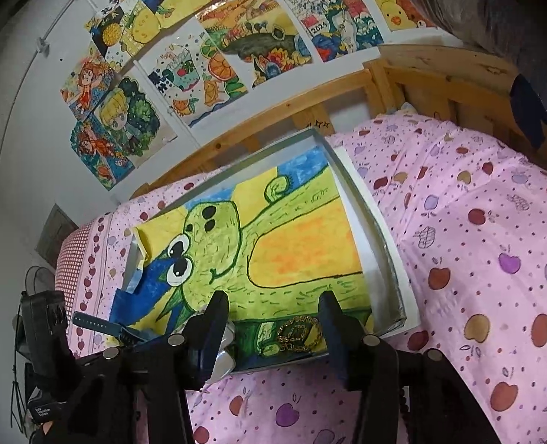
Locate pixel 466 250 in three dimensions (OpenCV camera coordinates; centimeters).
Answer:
(14.2, 1.7, 12.2)

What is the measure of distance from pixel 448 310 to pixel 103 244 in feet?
1.76

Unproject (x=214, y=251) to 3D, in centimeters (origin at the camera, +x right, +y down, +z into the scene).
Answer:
(-7.4, 3.7, 27.9)

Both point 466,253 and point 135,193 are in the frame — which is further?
point 135,193

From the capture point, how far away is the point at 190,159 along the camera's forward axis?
80.7cm

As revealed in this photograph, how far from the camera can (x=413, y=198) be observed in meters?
0.19

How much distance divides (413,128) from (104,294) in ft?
1.90

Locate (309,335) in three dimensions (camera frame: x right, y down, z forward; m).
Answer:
(0.029, 0.092, 0.167)

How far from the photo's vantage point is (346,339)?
0.244 ft

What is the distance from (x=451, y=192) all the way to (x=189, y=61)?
835 millimetres

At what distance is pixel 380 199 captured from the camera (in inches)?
8.37

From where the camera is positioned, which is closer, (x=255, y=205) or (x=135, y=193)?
(x=255, y=205)

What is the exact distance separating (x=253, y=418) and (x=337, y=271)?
0.14m

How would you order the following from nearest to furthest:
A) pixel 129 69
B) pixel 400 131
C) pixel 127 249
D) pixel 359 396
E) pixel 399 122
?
pixel 359 396 < pixel 400 131 < pixel 399 122 < pixel 127 249 < pixel 129 69

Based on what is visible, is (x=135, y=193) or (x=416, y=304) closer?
(x=416, y=304)

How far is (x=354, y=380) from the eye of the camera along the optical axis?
60mm

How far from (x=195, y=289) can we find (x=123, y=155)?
2.881 feet

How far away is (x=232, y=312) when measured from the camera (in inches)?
8.60

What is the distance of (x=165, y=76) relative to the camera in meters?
0.64

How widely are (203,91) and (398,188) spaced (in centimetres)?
75.4

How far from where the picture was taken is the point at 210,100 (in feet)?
2.36

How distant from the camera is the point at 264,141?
789 mm

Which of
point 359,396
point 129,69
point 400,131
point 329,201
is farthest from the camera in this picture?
point 129,69
